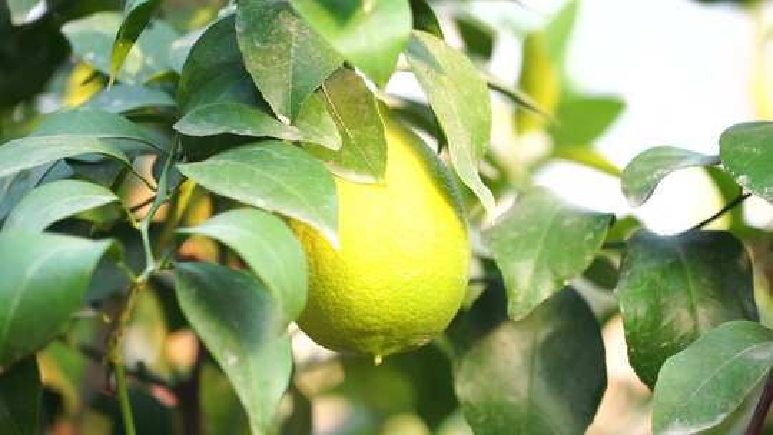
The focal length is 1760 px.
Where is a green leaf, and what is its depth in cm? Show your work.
Location: (455, 105)
Opposite edges: (427, 33), (493, 208)
Span in pixels = √((493 - 427)² + (208 - 33)²) = 187 px
True span ≈ 7.2 cm
Depth = focal length × true span / span in pixels = 1760 × 7.2 / 187 = 67.8 cm
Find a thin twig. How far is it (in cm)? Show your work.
Location: (722, 211)
Opposite edges: (690, 229), (750, 193)
Span in pixels = √((750 - 690)² + (229 - 193)²) = 70 px
True span ≈ 3.1 cm
Depth = focal length × true span / span in pixels = 1760 × 3.1 / 70 = 77.9 cm
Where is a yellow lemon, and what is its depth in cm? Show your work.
Location: (390, 258)
Opposite edges: (352, 349), (430, 149)
Span in pixels = √((430 - 352)² + (349 - 149)²) = 215 px
True span ≈ 8.3 cm
Depth = focal length × true span / span in pixels = 1760 × 8.3 / 215 = 67.9 cm
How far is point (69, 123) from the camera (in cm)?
70.2
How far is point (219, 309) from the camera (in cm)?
59.5
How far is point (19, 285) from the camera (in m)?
0.556
